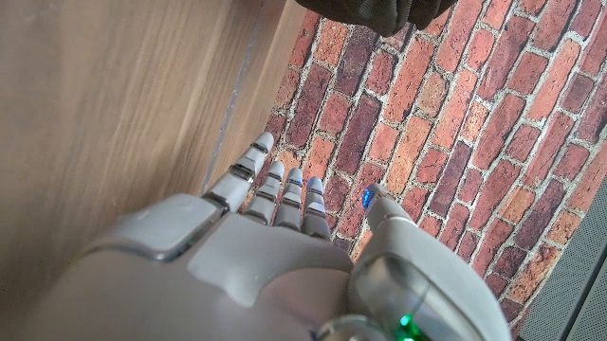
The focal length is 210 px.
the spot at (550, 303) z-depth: 24.6 inches
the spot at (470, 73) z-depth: 20.7 inches
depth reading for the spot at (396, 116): 21.1 inches
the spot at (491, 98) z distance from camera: 21.5 inches
